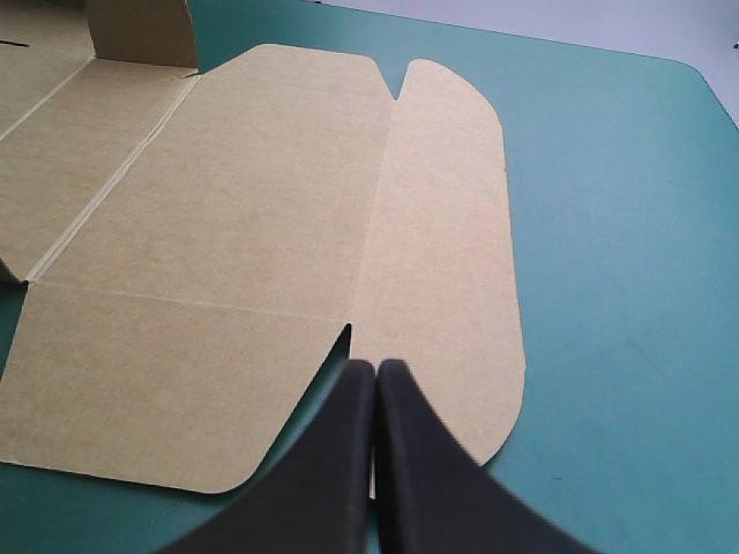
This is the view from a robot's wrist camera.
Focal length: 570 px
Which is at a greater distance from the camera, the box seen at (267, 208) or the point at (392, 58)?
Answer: The point at (392, 58)
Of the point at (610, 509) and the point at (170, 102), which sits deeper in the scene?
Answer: The point at (170, 102)
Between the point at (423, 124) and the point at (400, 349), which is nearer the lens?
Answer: The point at (400, 349)
